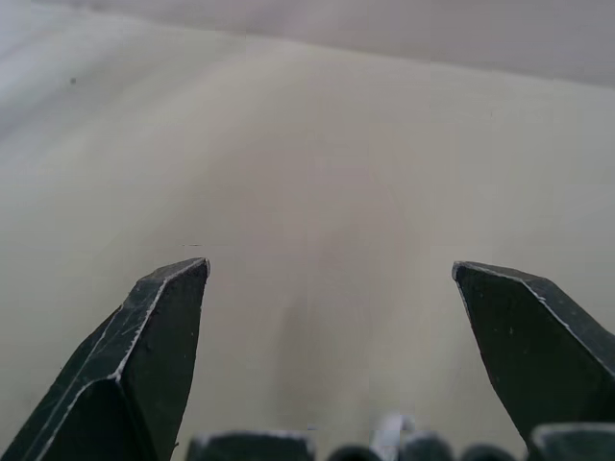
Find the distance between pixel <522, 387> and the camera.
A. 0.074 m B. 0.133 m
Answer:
A
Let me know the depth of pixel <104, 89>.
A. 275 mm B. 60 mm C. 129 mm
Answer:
A
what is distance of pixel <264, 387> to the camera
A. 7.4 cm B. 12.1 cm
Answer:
B
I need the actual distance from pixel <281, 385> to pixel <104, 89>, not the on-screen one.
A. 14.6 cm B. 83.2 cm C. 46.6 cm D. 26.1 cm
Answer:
D
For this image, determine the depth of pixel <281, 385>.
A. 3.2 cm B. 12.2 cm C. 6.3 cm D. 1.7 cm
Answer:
B
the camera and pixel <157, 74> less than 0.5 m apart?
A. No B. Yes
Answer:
B
